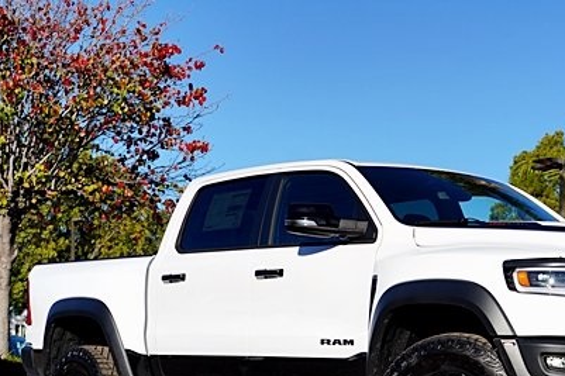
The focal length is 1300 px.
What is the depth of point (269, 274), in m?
7.945
